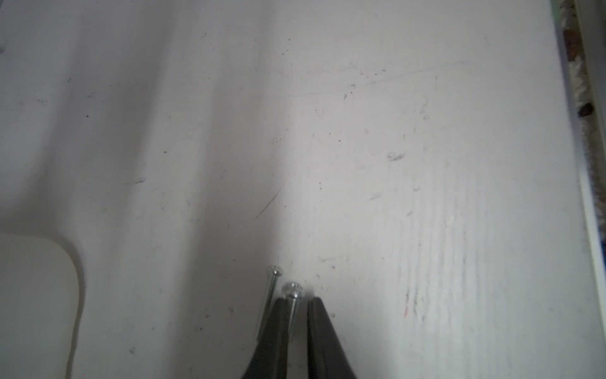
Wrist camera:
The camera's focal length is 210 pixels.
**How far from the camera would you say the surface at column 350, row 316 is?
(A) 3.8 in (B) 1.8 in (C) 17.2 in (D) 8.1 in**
A

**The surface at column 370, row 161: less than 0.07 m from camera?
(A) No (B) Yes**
A

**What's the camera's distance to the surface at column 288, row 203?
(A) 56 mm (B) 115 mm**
B

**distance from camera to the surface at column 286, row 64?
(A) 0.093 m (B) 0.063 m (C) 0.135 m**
C

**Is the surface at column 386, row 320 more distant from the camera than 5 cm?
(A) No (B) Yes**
B

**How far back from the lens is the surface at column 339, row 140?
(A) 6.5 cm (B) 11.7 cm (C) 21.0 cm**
B

